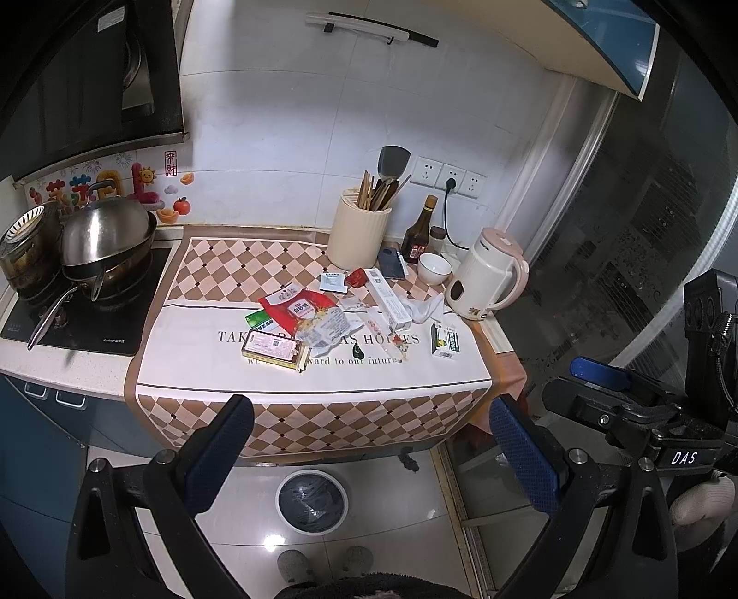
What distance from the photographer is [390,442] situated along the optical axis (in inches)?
30.86

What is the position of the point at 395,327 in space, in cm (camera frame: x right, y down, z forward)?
(5.3, 3.4, 71.2)

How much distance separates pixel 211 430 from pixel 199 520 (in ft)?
4.062

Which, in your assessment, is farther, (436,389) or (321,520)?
(321,520)

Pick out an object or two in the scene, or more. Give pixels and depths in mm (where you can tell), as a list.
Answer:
- black hob [74, 318]
- pink flat box [275, 349]: 569 mm
- green-white box [445, 340]: 710 mm
- long white box [390, 302]: 748 mm
- dark liner [312, 501]: 951 mm
- red snack bag [298, 307]: 687 mm

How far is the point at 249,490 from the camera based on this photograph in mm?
933

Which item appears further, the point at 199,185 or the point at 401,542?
the point at 401,542

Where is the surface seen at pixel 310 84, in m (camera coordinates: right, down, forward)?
(-0.167, -0.592, 0.543)

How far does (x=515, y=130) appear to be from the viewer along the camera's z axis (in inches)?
27.93

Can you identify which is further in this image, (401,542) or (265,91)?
(401,542)

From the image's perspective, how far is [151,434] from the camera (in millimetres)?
509

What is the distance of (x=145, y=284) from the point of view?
0.593 meters

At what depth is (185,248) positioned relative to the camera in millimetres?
730

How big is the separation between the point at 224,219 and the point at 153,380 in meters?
0.556

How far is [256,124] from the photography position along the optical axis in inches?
23.39

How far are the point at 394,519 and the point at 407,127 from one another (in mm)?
1449

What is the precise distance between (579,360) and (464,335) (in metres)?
0.576

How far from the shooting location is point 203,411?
0.478m
